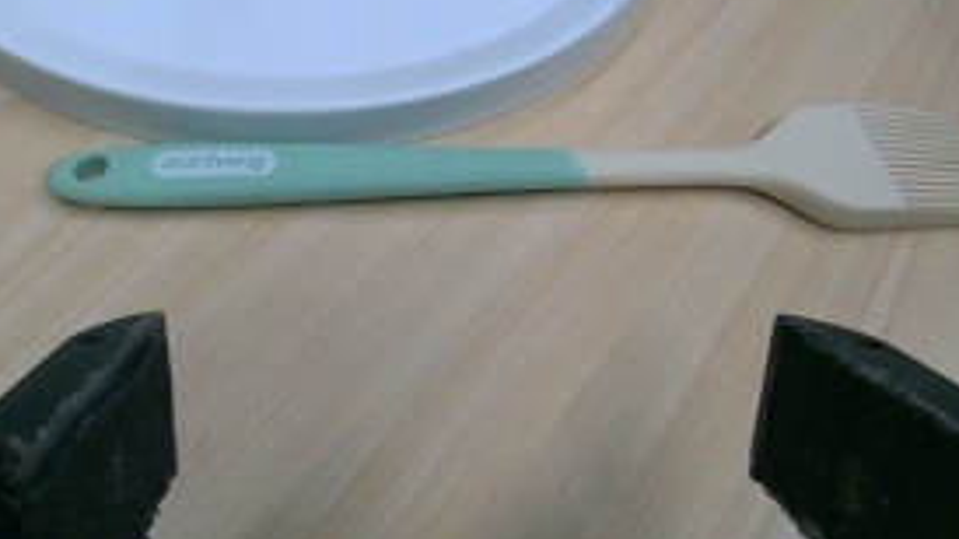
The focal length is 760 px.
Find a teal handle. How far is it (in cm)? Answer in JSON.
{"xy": [145, 176], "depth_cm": 15.0}
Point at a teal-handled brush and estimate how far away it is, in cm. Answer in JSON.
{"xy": [866, 166], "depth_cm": 16.4}
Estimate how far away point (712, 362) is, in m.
0.146
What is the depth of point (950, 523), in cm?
6.7
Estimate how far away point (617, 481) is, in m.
0.132
